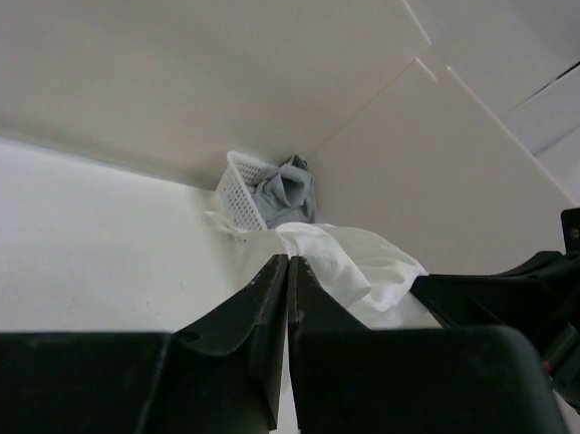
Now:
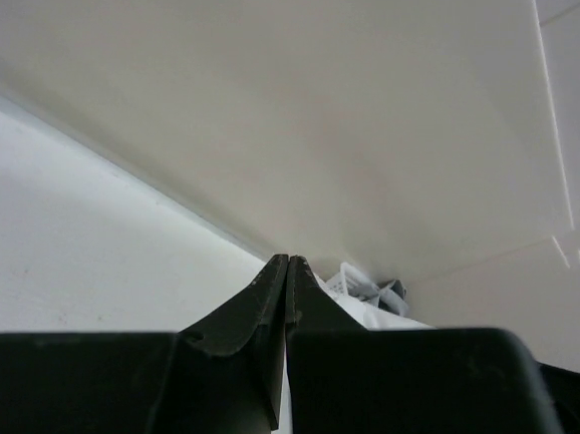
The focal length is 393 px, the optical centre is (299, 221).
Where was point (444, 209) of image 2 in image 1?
[297, 58]
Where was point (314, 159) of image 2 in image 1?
[130, 36]
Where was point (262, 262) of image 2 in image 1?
[144, 176]
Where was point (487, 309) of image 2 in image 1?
[380, 148]
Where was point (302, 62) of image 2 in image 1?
out of view
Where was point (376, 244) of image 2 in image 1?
[253, 120]
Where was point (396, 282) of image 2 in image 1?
[295, 157]
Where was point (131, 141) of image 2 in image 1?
out of view
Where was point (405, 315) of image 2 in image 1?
[312, 183]
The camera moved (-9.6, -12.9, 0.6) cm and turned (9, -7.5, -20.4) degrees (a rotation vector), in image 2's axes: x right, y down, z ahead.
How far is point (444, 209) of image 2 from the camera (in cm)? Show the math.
In image 1: (297, 58)
Lens distortion: small
Without the rotation = (297, 58) rotated by (-9, 7.5, 20.4) degrees = (391, 141)
Disparity in y = 141 − 209 = -68 px
Pixels from centre = 141 − 221 = -80 px
Depth = (focal length × move down − pixels from centre × move ahead) ÷ disparity = (393 × (-12.9) − (-80) × 0.6) ÷ (-68) = (-5069.7 − (-48)) ÷ (-68) = -5021.7 ÷ (-68) = 73.8 cm
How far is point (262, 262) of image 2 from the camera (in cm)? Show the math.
In image 1: (144, 176)
Lens distortion: small
Without the rotation = (144, 176) rotated by (-9, 7.5, 20.4) degrees = (215, 198)
Disparity in y = 198 − 262 = -64 px
Pixels from centre = 198 − 221 = -23 px
Depth = (focal length × move down − pixels from centre × move ahead) ÷ disparity = (393 × (-12.9) − (-23) × 0.6) ÷ (-64) = (-5069.7 − (-13.8)) ÷ (-64) = -5055.9 ÷ (-64) = 79.0 cm
